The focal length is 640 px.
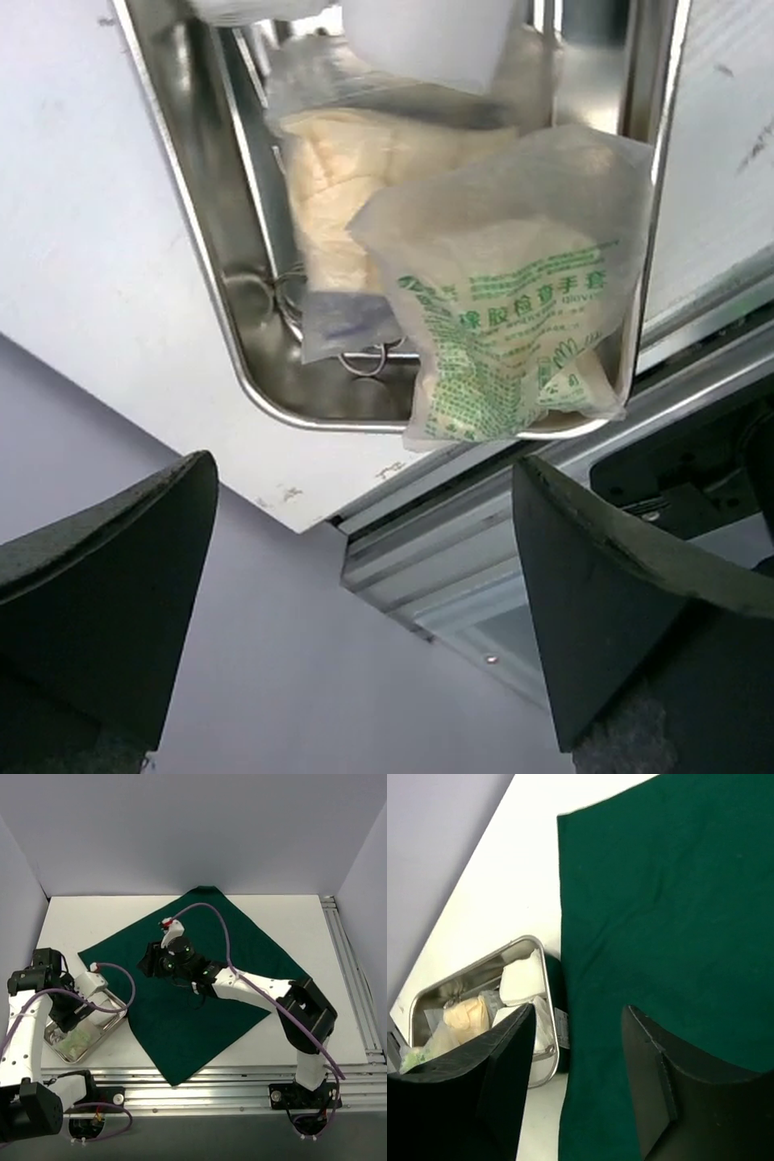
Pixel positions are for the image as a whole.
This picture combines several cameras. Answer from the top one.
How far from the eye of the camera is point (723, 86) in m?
0.206

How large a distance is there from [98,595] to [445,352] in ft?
0.476

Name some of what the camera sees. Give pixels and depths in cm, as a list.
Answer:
- tray (199, 179): 22.6 cm
- packet (511, 308): 19.8 cm

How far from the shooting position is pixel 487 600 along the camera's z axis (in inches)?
16.43

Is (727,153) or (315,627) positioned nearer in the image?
(727,153)

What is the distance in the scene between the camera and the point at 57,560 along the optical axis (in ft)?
0.274

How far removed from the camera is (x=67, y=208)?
0.929 ft

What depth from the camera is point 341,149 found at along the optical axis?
20.8 cm

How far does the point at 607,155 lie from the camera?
0.185m

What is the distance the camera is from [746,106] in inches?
8.25

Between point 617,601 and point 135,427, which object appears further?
point 135,427

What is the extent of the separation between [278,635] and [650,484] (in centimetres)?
23.5

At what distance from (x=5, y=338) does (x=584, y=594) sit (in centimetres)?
35.0

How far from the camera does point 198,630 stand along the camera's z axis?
35.3 centimetres

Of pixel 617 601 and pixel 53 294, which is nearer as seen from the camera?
pixel 617 601

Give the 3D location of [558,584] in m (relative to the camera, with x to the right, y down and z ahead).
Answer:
(0.031, 0.035, 0.113)

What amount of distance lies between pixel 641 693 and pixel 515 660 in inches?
16.77

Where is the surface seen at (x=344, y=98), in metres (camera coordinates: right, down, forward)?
(-0.014, -0.095, 0.208)
